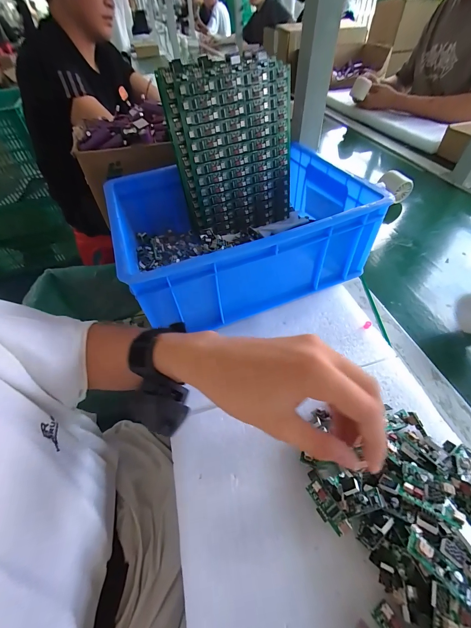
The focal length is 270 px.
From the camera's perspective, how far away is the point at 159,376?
0.243 metres

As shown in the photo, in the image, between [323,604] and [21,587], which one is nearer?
[21,587]

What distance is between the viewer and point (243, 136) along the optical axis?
37.6 cm

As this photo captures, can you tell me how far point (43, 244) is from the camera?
60.04 inches

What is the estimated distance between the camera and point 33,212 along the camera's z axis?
4.522ft

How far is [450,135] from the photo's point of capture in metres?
0.707

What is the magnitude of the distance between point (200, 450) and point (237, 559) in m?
0.086

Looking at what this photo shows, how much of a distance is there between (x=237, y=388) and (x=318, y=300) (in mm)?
236

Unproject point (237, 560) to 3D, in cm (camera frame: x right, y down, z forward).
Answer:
(0.1, 20.1, 23.1)

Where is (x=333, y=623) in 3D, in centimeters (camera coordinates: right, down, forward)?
(6.9, 21.8, 20.2)

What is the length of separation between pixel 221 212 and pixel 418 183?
719 mm

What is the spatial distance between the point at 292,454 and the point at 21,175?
1759 millimetres

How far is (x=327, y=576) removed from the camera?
217 millimetres

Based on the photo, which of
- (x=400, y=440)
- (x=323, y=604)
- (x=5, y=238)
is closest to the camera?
(x=323, y=604)

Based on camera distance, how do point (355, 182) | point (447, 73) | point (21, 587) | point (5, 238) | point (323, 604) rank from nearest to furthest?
point (21, 587), point (323, 604), point (355, 182), point (447, 73), point (5, 238)

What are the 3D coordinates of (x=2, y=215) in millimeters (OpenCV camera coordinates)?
(-1239, -529, 1371)

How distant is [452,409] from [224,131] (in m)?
0.460

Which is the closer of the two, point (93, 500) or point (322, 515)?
point (322, 515)

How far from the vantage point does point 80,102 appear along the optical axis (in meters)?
0.730

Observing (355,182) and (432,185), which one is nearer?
(355,182)

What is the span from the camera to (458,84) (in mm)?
852

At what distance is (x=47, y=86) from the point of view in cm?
75.4

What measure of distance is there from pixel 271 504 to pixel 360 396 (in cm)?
15.1
